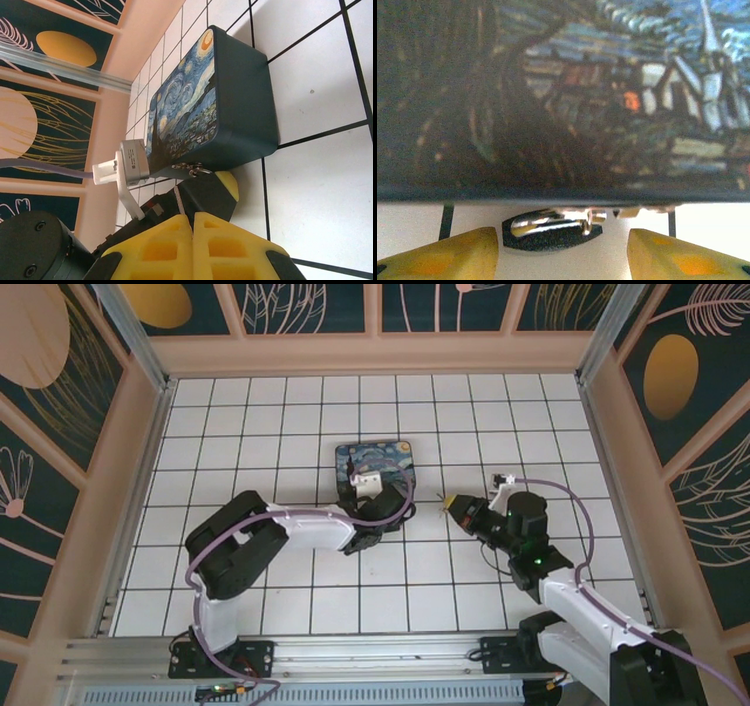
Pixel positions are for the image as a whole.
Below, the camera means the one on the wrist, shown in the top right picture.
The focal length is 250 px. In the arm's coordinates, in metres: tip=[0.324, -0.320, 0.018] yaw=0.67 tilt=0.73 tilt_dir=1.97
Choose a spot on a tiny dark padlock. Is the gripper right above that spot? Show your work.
Tiny dark padlock: pixel (551, 231)
Spot straight below the gripper: (563, 240)
Error right in the image ~ -0.004 m
Error up in the image ~ 0.003 m
Image right, in the arm's axes = (cos(yaw), sin(yaw)) = (cos(0.67), sin(0.67)) = (0.784, 0.621)
Image up, in the arm's axes = (-sin(yaw), cos(yaw)) = (-0.621, 0.784)
Move = error right * image right + error up * image up = -0.004 * (0.784, 0.621) + 0.003 * (-0.621, 0.784) = (-0.005, 0.000) m
New position = tip + move = (0.324, -0.320) + (-0.005, 0.000) = (0.319, -0.320) m
Length of the move = sqrt((-0.005)**2 + 0.000**2) = 0.005 m
Lined up (within 0.02 m)? 0.005 < 0.02, so yes
